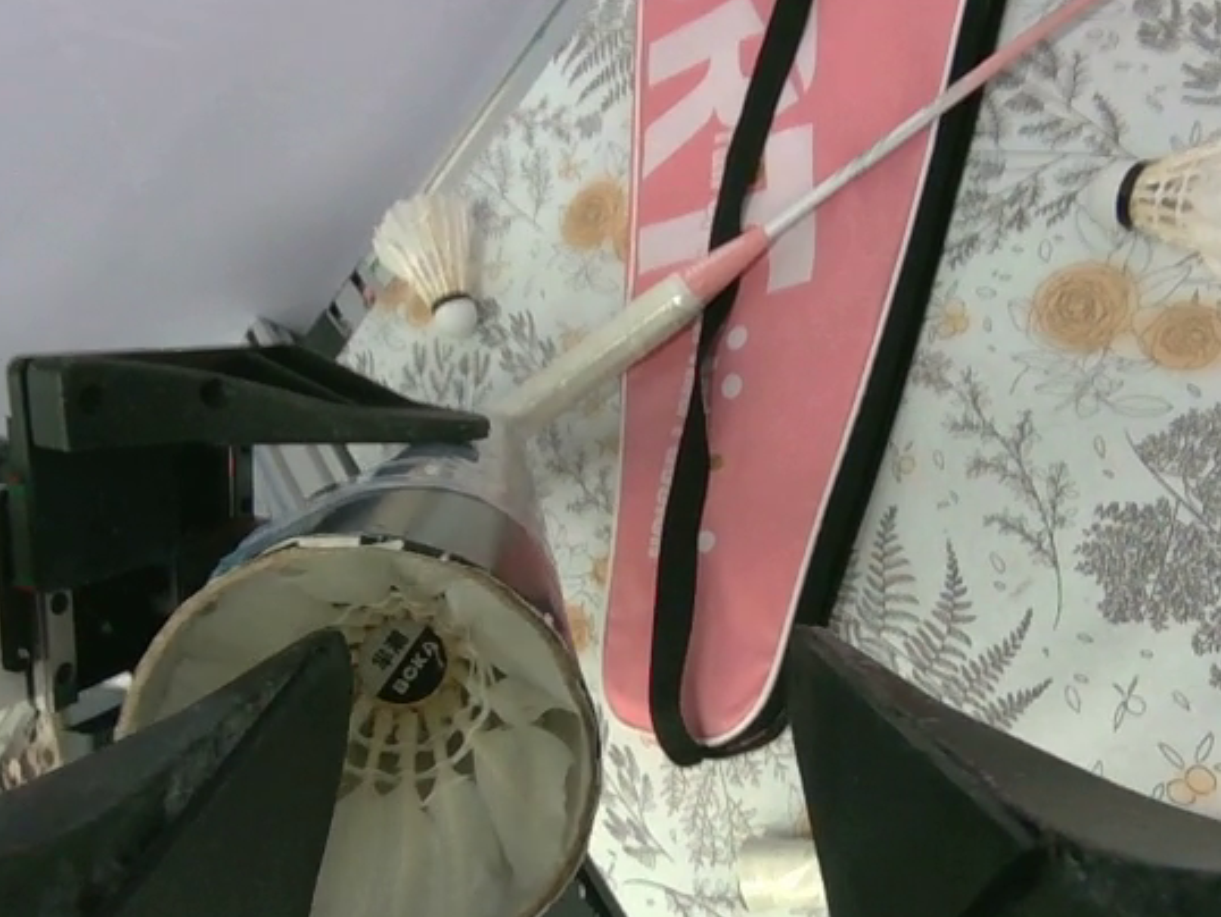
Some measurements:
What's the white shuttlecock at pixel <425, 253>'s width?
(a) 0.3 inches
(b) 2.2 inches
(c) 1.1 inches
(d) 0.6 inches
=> (b) 2.2 inches
